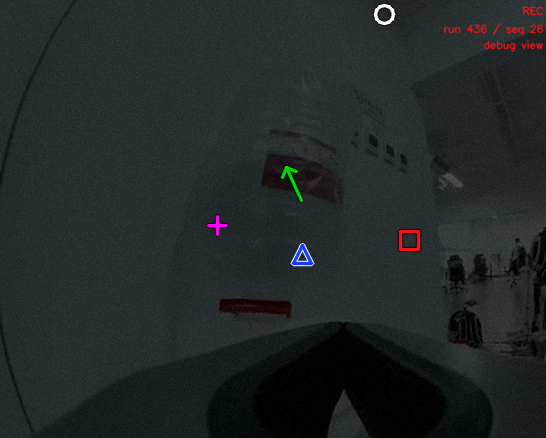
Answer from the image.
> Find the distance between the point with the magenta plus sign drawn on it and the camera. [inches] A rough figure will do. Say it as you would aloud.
Sixteen inches.
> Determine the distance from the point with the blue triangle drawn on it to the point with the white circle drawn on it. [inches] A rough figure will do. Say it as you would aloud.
Seventy-five inches.
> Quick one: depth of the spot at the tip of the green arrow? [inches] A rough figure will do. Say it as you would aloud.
Fifteen inches.
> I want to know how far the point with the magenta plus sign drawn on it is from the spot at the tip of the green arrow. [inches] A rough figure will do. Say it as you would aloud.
Six inches.
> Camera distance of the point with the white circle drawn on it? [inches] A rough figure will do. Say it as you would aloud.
Forty-eight inches.
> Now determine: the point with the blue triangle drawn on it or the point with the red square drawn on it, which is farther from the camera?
The point with the red square drawn on it.
